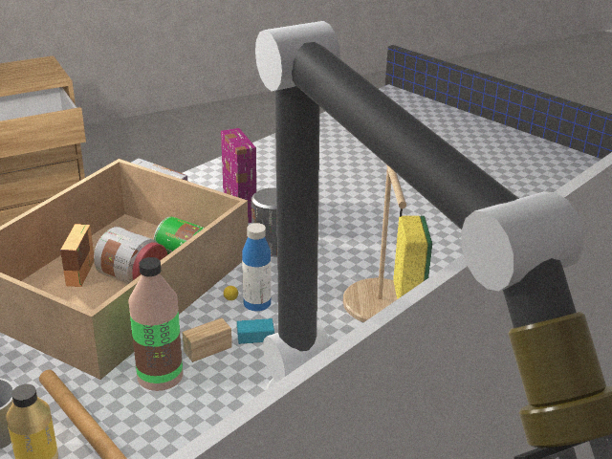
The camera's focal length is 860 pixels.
Question: The surface at (458, 73) closer than the block at (207, 339)?
Answer: No

Question: Is the surface at (364, 312) nearer to the point the photo was taken from than the surface at (1, 215)?
Answer: Yes

Question: please estimate depth for the box at (77, 255)
Answer: Roughly 1.47 metres

Question: How far are the box at (77, 255) and the block at (207, 339) from each other?
Answer: Roughly 0.30 metres

Question: Given the bottle at (256, 269) and the surface at (433, 216), return the one closer to the camera.
Answer: The bottle at (256, 269)

Question: What depth would a depth sensor at the camera report for the surface at (150, 52)?
Answer: Roughly 4.02 metres

